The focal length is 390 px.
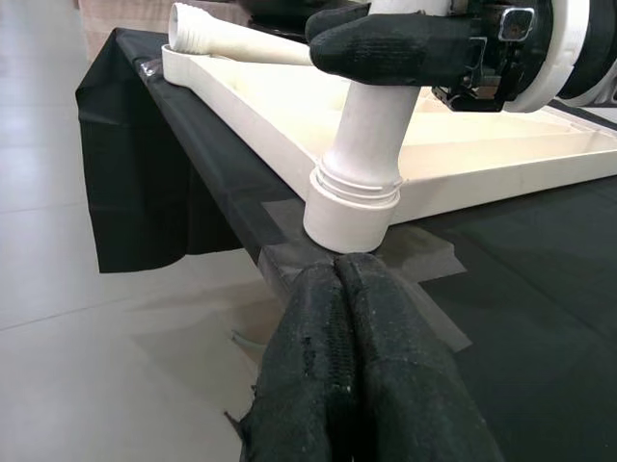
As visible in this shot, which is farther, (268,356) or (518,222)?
(518,222)

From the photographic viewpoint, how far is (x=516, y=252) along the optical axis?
25.1cm

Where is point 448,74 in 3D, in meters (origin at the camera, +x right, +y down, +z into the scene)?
(0.052, -0.064, 0.154)

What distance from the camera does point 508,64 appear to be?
15.2cm

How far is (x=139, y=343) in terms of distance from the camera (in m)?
0.878

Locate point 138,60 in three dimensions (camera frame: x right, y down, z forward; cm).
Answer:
(-23.6, -23.1, 50.1)

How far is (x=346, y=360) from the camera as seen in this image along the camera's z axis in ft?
0.205

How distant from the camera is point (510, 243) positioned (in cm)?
26.0

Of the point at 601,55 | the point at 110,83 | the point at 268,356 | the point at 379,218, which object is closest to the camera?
the point at 268,356

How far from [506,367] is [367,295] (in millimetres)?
135

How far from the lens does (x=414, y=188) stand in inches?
9.66

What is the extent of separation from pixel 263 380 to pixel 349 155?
14.9 centimetres

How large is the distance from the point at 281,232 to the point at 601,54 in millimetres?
166

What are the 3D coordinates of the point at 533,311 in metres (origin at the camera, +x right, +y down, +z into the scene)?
(0.123, 0.044, 0.222)

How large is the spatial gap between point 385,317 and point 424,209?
0.199 m

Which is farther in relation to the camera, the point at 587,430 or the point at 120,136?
the point at 120,136

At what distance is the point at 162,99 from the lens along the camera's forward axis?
392mm

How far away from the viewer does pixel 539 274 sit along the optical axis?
0.253 meters

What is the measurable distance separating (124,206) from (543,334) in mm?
717

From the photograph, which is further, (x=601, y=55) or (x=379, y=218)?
(x=379, y=218)

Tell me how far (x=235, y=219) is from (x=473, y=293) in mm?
148

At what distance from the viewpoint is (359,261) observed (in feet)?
0.291

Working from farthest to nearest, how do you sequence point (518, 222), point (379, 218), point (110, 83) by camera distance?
1. point (110, 83)
2. point (518, 222)
3. point (379, 218)
